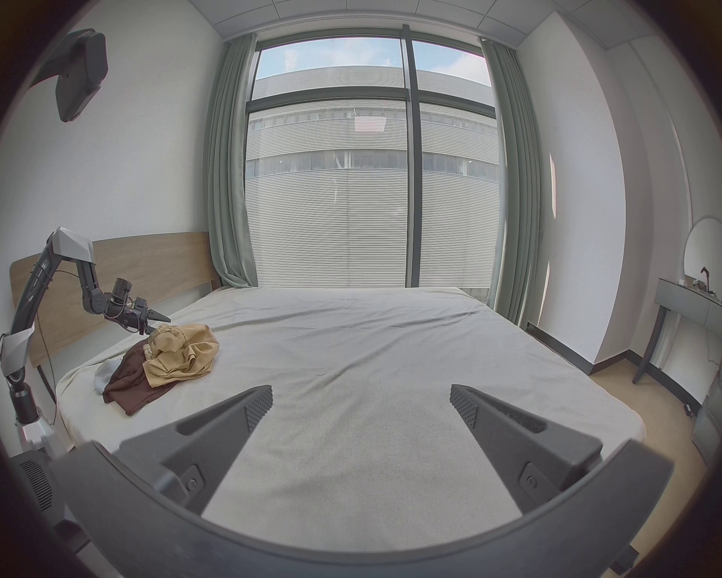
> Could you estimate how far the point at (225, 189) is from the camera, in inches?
47.6 inches, roughly.
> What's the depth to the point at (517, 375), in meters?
That's 0.463 meters.
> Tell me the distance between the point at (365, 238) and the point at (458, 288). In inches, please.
Estimated: 33.4 inches.
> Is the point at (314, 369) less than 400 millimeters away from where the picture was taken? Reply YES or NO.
NO
